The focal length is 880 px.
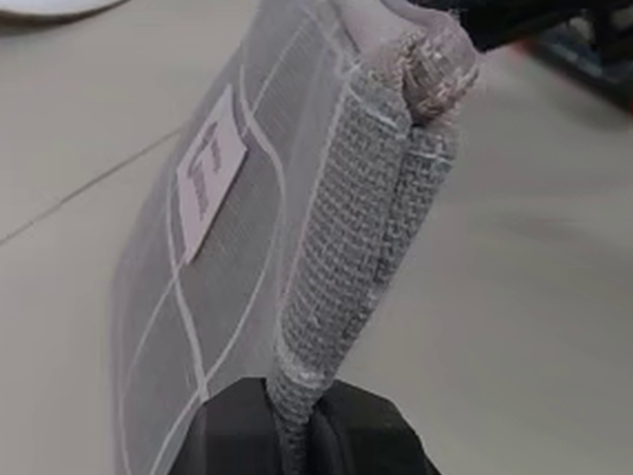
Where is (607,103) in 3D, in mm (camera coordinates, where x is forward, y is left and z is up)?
(377, -115, 53)

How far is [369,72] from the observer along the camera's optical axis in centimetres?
7.9

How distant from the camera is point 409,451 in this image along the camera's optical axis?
74 mm

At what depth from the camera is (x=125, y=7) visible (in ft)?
1.811

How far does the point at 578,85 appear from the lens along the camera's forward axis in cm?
39.3

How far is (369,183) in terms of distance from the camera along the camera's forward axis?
78 millimetres

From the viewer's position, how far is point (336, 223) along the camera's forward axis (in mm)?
80

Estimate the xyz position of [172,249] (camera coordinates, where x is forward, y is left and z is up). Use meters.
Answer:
(0.181, 0.030, -0.003)

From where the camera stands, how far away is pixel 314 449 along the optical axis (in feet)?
0.254

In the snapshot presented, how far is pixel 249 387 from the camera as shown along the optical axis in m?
0.082

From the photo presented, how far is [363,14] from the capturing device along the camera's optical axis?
0.095m
